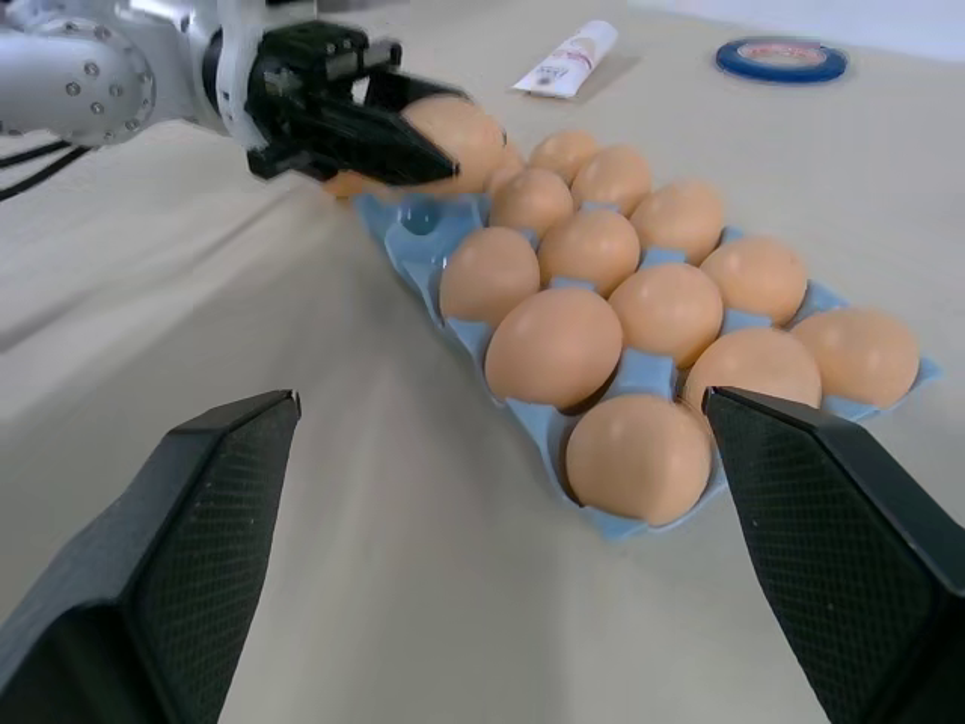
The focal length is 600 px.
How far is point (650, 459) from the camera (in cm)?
17.3
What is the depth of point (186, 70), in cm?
28.2
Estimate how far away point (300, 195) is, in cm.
38.9
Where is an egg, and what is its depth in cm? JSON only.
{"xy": [554, 347], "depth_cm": 20.5}
